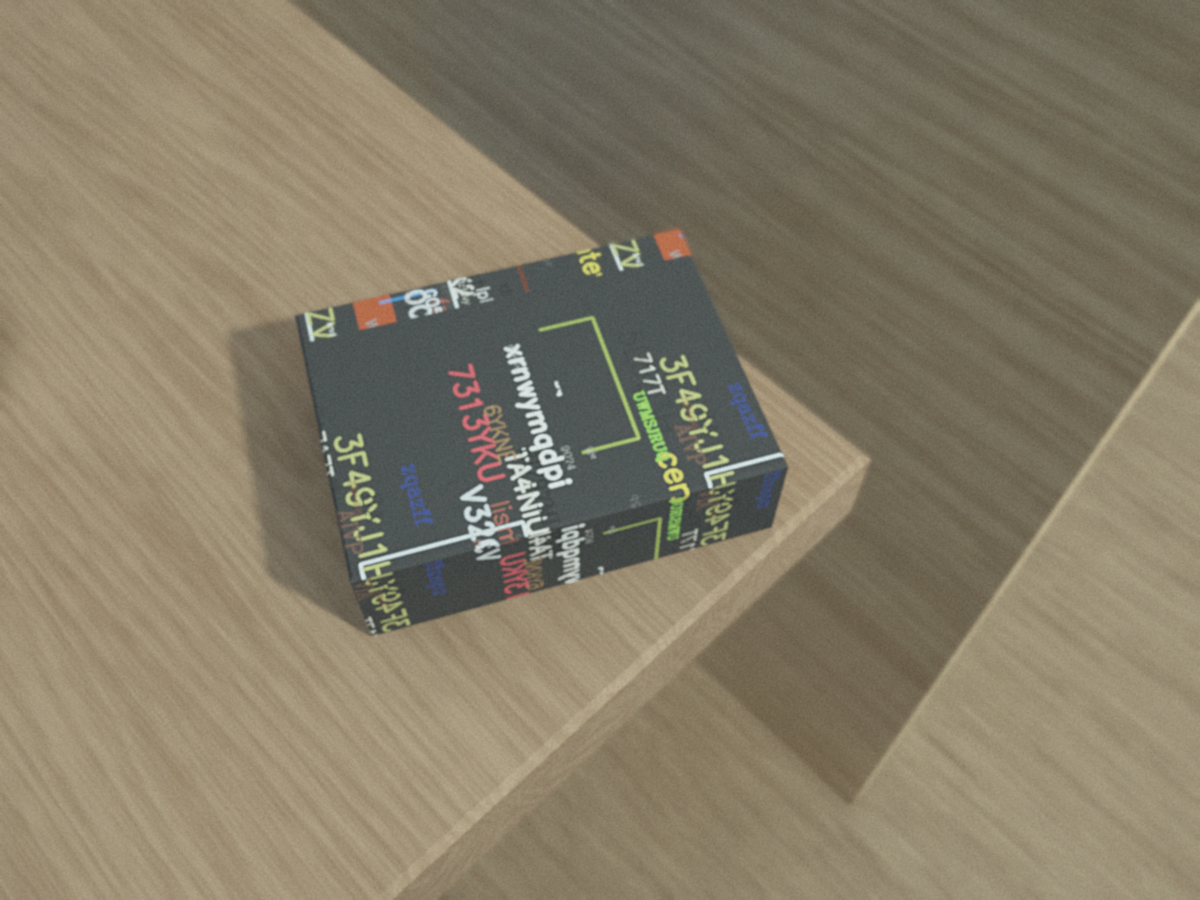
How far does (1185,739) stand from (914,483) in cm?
67.9

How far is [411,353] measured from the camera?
261 millimetres

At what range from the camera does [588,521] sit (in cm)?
23.9

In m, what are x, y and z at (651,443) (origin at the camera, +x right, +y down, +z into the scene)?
(0.011, -0.001, 0.248)

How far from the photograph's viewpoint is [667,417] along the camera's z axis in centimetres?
25.2

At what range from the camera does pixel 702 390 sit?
25.6cm

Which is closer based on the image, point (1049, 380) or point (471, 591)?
point (471, 591)

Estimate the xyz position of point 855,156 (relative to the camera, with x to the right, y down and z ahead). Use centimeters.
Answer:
(13.2, -15.2, 59.4)

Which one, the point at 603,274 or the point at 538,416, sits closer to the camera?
the point at 538,416

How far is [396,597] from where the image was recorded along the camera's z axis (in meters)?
0.242

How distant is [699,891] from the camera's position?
1.112 m

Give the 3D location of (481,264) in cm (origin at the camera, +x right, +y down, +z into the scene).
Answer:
(-3.2, -5.1, 31.3)

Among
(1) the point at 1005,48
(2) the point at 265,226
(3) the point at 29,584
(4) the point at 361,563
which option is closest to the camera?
(4) the point at 361,563

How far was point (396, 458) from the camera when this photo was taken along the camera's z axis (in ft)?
0.806

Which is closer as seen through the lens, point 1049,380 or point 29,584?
point 29,584

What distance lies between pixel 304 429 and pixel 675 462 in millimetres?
98

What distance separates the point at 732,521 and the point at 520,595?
51 mm

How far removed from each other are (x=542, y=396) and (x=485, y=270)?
7.1cm

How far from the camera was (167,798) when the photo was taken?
23.5 cm

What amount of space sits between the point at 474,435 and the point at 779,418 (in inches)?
3.20

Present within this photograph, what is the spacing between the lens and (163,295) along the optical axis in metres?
0.307

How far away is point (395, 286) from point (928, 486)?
0.493 m

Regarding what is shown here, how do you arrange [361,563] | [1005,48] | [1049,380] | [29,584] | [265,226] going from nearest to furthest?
[361,563], [29,584], [265,226], [1005,48], [1049,380]
